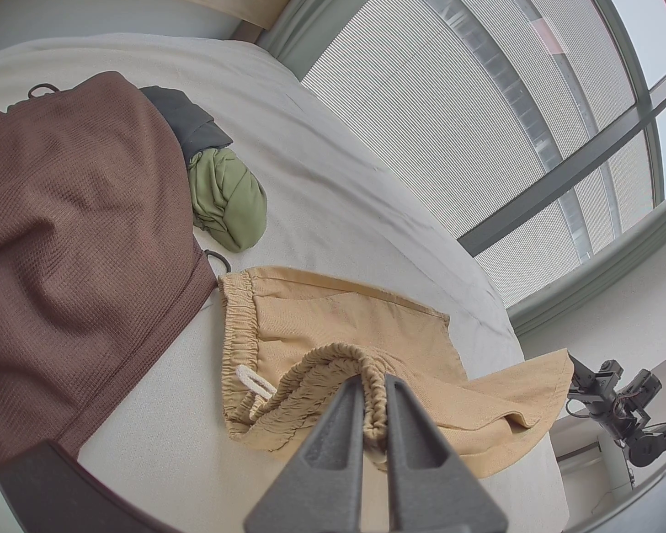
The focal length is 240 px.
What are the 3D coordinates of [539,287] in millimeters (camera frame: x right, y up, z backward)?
(1554, -183, -1386)

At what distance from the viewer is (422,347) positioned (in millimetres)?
395

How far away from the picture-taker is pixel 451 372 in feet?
1.323

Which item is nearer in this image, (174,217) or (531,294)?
(174,217)

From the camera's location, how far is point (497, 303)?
1.122m

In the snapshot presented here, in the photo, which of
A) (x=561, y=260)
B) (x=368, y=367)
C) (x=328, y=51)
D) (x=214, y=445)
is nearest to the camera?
(x=368, y=367)

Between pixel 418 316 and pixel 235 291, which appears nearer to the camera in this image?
pixel 235 291

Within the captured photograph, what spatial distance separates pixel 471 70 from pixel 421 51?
26.0 centimetres

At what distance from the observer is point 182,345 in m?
0.180

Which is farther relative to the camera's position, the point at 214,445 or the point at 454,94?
the point at 454,94

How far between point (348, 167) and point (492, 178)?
1.015 meters

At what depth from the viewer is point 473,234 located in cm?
133.1

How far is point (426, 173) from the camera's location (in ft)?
3.854

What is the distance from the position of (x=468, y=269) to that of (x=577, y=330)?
1.330 meters

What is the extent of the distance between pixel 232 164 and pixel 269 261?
12.5 centimetres

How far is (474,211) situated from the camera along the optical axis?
1.280 m

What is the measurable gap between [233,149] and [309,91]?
800mm

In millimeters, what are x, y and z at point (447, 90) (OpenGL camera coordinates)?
(526, 850, -875)

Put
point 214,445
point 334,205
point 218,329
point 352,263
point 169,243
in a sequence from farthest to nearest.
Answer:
point 334,205
point 352,263
point 218,329
point 169,243
point 214,445

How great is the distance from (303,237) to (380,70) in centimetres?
103.7

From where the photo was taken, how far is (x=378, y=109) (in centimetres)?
99.8

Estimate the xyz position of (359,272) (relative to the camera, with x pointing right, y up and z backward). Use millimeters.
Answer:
(43, -10, -396)

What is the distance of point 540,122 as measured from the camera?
2.766 ft
